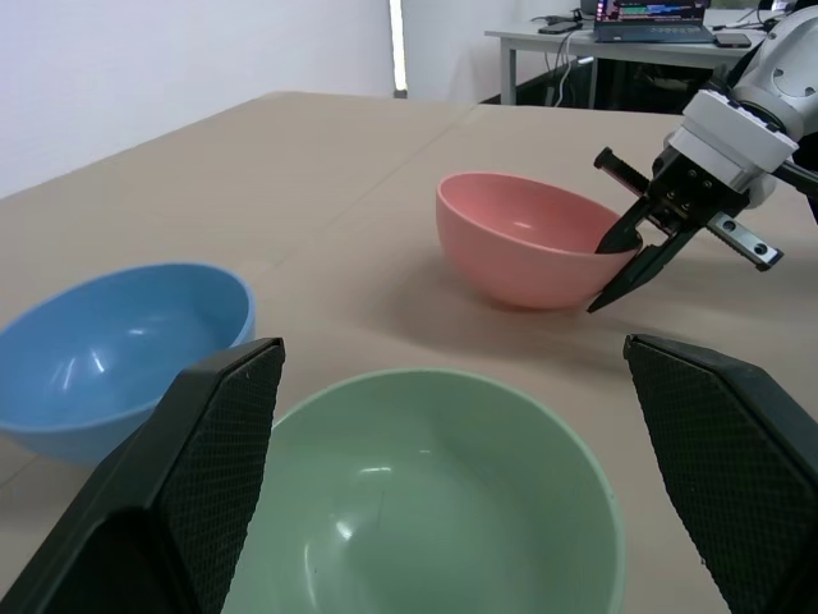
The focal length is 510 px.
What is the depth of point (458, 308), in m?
0.335
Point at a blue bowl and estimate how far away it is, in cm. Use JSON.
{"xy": [92, 358], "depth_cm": 29.7}
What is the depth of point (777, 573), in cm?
6.2
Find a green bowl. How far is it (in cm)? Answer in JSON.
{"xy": [424, 491], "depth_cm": 22.1}
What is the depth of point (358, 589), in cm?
19.3
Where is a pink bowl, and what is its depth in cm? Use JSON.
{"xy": [506, 210], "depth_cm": 38.3}
